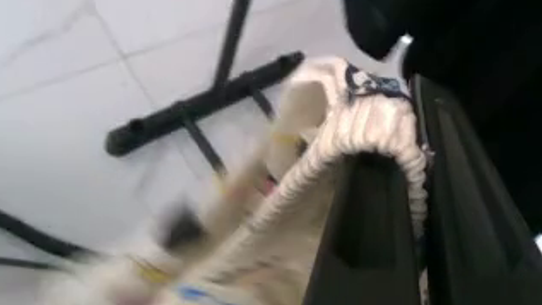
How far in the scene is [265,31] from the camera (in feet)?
3.60

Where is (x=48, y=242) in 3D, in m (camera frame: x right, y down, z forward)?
(-0.317, 0.128, 0.865)

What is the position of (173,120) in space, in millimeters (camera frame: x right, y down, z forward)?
(-160, -55, 960)

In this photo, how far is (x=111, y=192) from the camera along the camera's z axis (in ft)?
3.00

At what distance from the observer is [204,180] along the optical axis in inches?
37.62

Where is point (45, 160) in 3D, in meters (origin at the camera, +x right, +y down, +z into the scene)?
(-0.342, 0.009, 0.910)

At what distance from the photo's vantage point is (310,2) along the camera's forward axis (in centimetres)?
114.8

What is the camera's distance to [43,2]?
40.05 inches

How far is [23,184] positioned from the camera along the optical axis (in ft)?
2.92

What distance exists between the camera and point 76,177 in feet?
2.99

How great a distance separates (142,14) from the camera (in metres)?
1.05

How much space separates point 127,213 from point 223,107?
0.805 feet

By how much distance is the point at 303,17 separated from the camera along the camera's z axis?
1.13m

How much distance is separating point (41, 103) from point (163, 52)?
21.7cm
